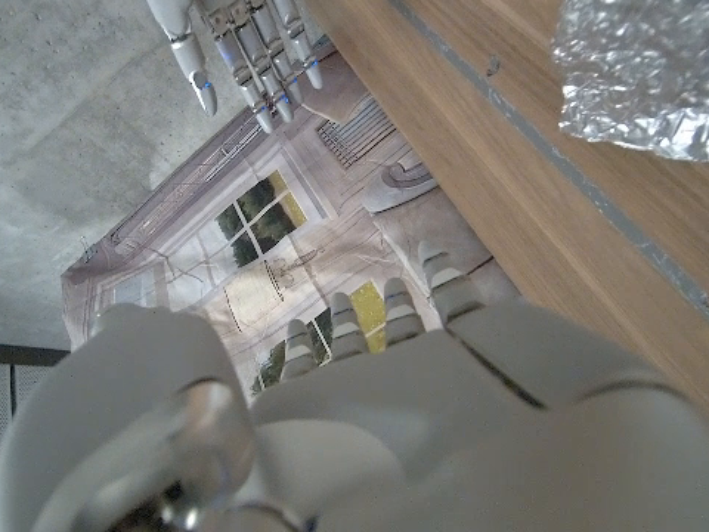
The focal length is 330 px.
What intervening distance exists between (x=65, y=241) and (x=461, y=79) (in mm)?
1212

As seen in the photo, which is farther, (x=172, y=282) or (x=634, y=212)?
(x=172, y=282)

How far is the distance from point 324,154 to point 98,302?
0.65 metres

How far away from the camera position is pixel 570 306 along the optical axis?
1.440 feet

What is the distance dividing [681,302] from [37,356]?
76.67 inches

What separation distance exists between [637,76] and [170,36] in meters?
0.30

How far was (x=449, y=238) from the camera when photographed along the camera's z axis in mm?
612

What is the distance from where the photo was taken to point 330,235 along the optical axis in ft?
2.22

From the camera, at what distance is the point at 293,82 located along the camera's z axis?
35.3 centimetres

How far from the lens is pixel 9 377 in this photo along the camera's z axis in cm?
112.1

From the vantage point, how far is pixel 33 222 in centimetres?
84.7

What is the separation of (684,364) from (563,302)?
135 mm

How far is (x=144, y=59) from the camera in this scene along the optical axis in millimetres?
713

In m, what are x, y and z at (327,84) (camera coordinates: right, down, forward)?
(-0.070, -0.390, 0.779)

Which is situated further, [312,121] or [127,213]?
[127,213]

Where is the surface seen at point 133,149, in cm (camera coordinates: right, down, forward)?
(-62.7, -30.4, 85.3)

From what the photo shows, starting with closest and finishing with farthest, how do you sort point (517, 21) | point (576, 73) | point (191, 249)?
point (576, 73)
point (517, 21)
point (191, 249)

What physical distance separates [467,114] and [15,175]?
1.05 m

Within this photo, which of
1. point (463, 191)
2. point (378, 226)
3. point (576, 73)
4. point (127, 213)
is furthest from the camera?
point (127, 213)

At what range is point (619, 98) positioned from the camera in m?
0.18

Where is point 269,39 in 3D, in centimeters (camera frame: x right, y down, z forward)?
(-8.6, -20.6, 32.0)

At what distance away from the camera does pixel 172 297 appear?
708 mm

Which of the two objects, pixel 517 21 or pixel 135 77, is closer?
pixel 517 21
